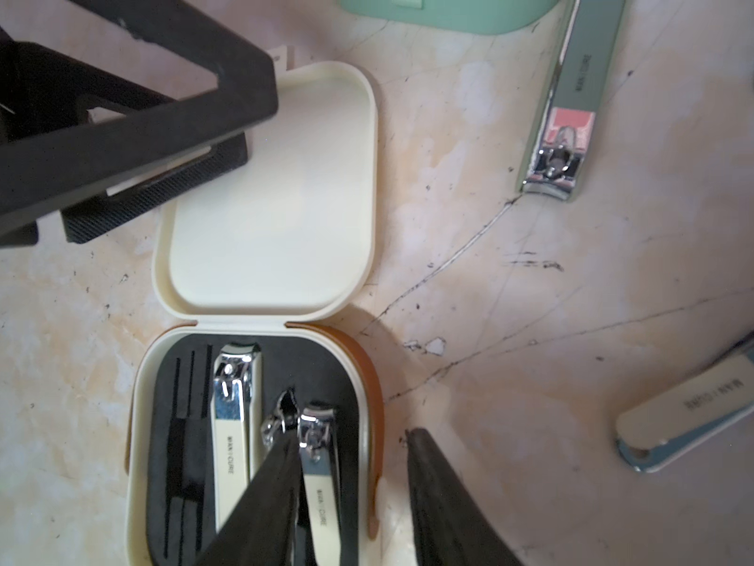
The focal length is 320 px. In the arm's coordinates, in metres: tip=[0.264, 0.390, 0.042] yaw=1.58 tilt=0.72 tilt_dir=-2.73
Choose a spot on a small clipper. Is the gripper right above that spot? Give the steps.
Small clipper: pixel (321, 489)
Going straight down, the gripper lands at: (361, 445)
Offset right in the image ≈ -0.015 m
Offset up in the image ≈ -0.015 m
Image right, in the arm's axes = (cos(yaw), sin(yaw)) = (cos(1.58), sin(1.58)) = (-0.009, 1.000)
Image up, in the arm's axes = (-sin(yaw), cos(yaw)) = (-1.000, -0.009)
Move = offset right × image right + offset up × image up = -0.015 × (-0.009, 1.000) + (-0.015) × (-1.000, -0.009) = (0.015, -0.015) m
Target = tip + move = (0.264, 0.390) + (0.015, -0.015) = (0.279, 0.375) m
Length of the move = √(0.015² + (-0.015)²) = 0.021 m
Lined up (within 0.02 m)? 0.021 ≥ 0.02, so no
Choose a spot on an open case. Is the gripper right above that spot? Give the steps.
Open case: pixel (183, 455)
Going straight down, the gripper lands at: (361, 445)
Offset right in the image ≈ -0.080 m
Offset up in the image ≈ -0.012 m
Image right, in the arm's axes = (cos(yaw), sin(yaw)) = (cos(1.58), sin(1.58)) = (-0.009, 1.000)
Image up, in the arm's axes = (-sin(yaw), cos(yaw)) = (-1.000, -0.009)
Move = offset right × image right + offset up × image up = -0.080 × (-0.009, 1.000) + (-0.012) × (-1.000, -0.009) = (0.013, -0.080) m
Target = tip + move = (0.264, 0.390) + (0.013, -0.080) = (0.277, 0.310) m
Length of the move = √(0.013² + (-0.080)²) = 0.081 m
Lined up (within 0.02 m)? 0.081 ≥ 0.02, so no
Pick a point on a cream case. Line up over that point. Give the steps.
Cream case: pixel (139, 441)
Going straight down, the gripper lands at: (361, 445)
Offset right in the image ≈ -0.102 m
Offset up in the image ≈ -0.008 m
Image right, in the arm's axes = (cos(yaw), sin(yaw)) = (cos(1.58), sin(1.58)) = (-0.009, 1.000)
Image up, in the arm's axes = (-sin(yaw), cos(yaw)) = (-1.000, -0.009)
Move = offset right × image right + offset up × image up = -0.102 × (-0.009, 1.000) + (-0.008) × (-1.000, -0.009) = (0.009, -0.102) m
Target = tip + move = (0.264, 0.390) + (0.009, -0.102) = (0.273, 0.288) m
Length of the move = √(0.009² + (-0.102)²) = 0.102 m
Lined up to begin with (within 0.02 m)? 0.102 ≥ 0.02, so no
